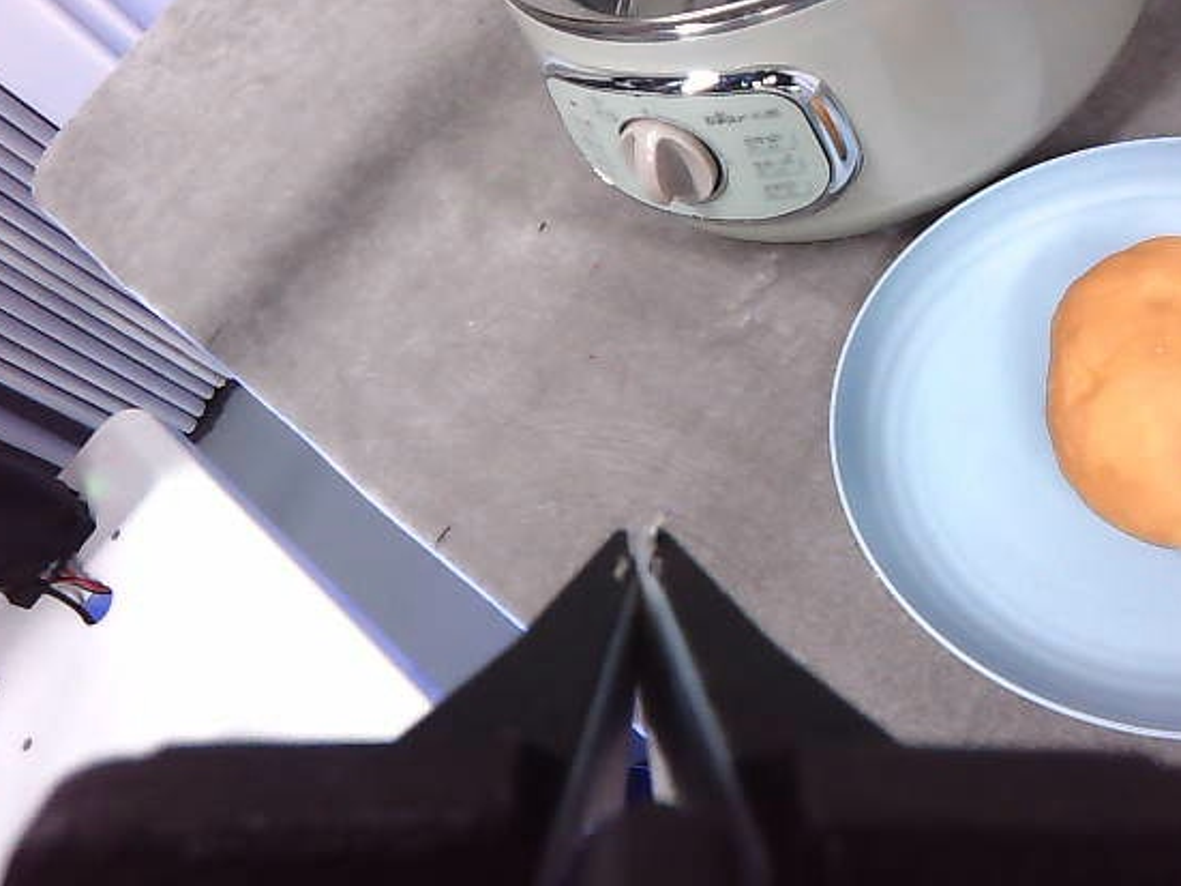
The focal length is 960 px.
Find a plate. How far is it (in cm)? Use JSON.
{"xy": [1126, 633], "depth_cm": 29.1}
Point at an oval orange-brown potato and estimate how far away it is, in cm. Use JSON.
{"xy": [1164, 393], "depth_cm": 26.5}
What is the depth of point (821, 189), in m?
0.336
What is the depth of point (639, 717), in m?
0.125
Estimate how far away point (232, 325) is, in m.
0.540
